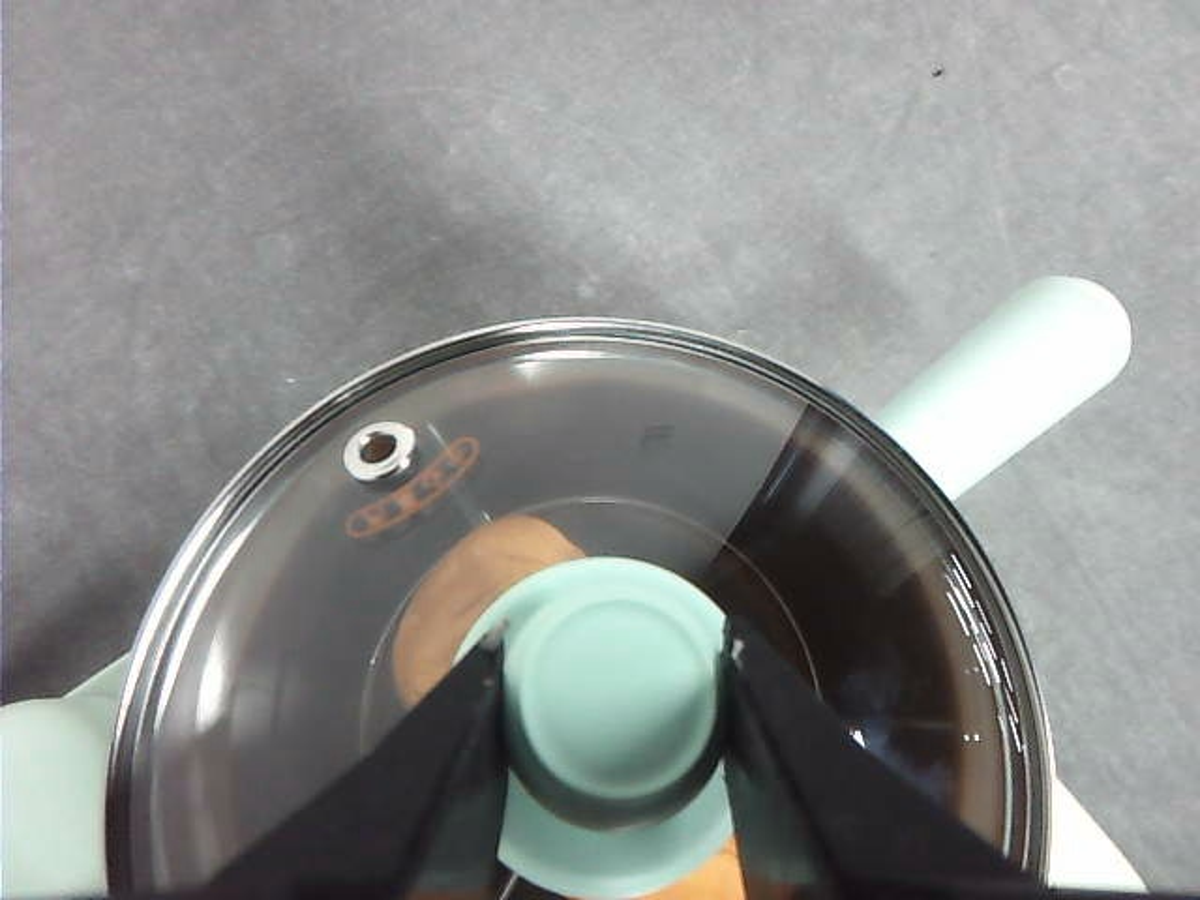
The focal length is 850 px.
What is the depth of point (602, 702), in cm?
10.4
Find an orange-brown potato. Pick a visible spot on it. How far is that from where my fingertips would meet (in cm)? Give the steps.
Where the fingertips would meet: at (621, 655), depth ≈ 12.3 cm
Orange-brown potato: at (460, 591), depth ≈ 15.9 cm
Forward = object depth - fingertip depth = 15.9 - 12.3 = 3.6 cm
Right of the fingertips ≈ -3.0 cm
Down from the fingertips ≈ -0.3 cm
Total distance = √(forward² + right² + down²) = √(3.6² + (-3.0)² + (-0.3)²) = 4.7 cm
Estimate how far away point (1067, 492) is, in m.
0.317
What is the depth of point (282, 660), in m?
0.150
